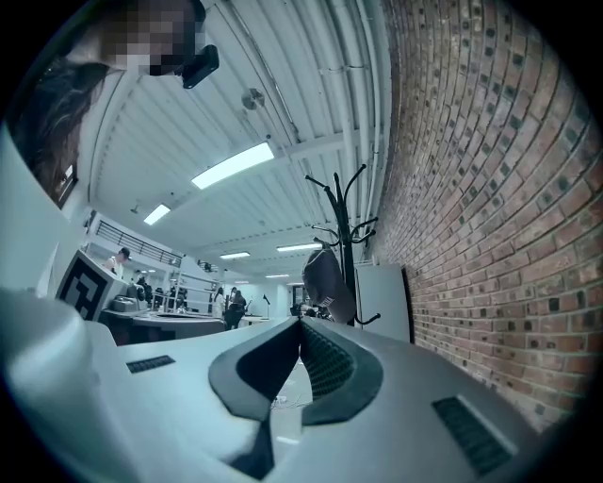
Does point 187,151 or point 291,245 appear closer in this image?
point 187,151

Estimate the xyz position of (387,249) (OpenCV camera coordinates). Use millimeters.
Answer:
(1327, 123, 2013)

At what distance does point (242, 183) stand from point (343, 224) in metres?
2.146

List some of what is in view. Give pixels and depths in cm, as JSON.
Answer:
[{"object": "cap", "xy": [325, 276], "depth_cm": 47.0}]

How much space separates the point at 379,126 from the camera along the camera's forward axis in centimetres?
105.9

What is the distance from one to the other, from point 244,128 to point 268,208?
5.188ft

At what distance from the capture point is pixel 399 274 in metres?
1.382

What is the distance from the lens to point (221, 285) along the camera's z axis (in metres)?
4.209

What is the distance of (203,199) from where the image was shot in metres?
2.383

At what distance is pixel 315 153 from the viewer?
158.0 cm

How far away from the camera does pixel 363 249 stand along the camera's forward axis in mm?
3924

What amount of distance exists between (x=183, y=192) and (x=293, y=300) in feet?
12.060

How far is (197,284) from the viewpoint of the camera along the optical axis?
407.3 cm

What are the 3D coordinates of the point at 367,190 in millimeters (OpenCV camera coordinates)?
(954, -746, 1891)

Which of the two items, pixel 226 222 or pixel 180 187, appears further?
pixel 226 222

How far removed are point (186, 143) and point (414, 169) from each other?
2650mm

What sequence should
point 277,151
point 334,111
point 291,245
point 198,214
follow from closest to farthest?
point 334,111, point 277,151, point 198,214, point 291,245

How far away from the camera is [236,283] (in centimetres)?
427.3
